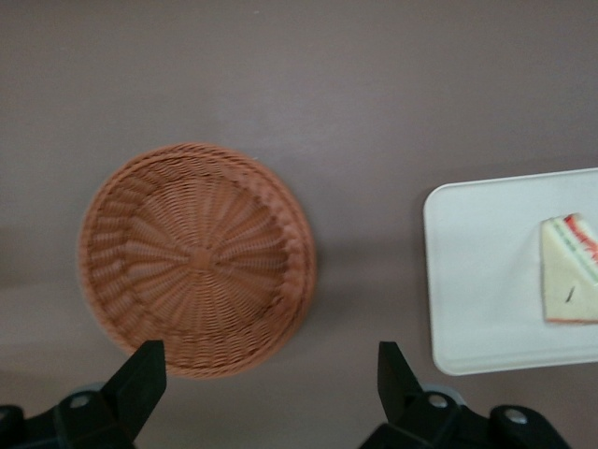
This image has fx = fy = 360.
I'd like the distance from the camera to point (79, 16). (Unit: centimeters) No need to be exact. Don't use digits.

Forty-six centimetres.

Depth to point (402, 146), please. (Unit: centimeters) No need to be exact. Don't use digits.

Forty-seven centimetres.

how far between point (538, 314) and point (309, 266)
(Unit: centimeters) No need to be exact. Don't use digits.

Thirty-three centimetres.

